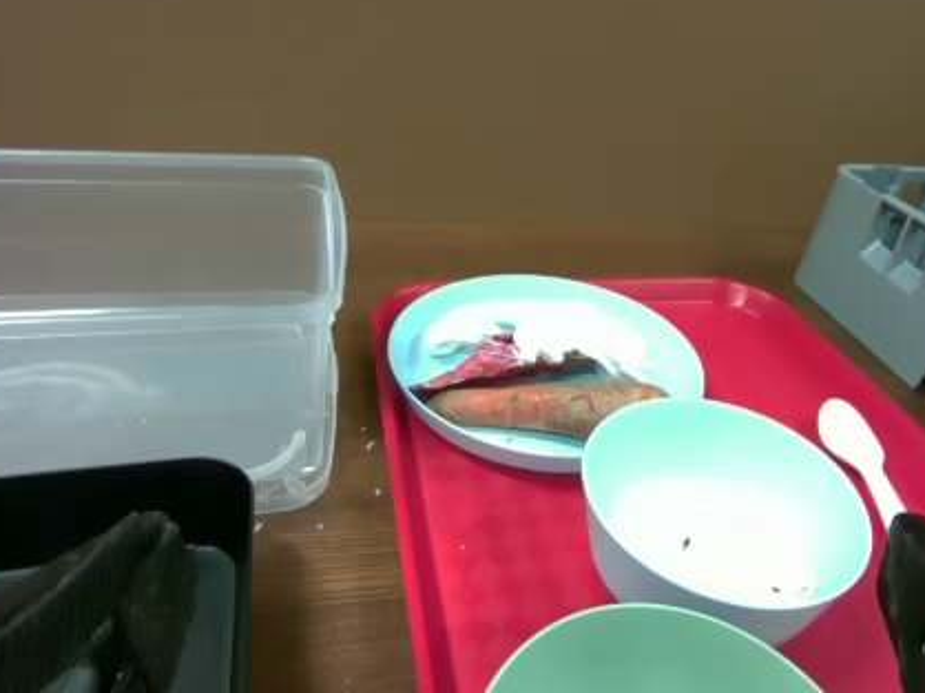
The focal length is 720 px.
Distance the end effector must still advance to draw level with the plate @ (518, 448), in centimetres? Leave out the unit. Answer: 22.7
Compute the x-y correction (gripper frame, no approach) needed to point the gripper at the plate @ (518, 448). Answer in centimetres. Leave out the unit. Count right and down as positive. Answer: [-0.9, 16.0]
